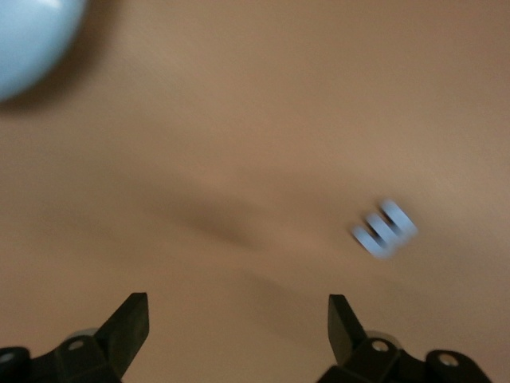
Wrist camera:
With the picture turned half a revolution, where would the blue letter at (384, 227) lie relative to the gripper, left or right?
Left

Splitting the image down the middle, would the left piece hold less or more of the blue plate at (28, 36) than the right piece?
More

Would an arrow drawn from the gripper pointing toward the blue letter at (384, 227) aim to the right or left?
Right

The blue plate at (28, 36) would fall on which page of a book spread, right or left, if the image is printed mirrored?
Right

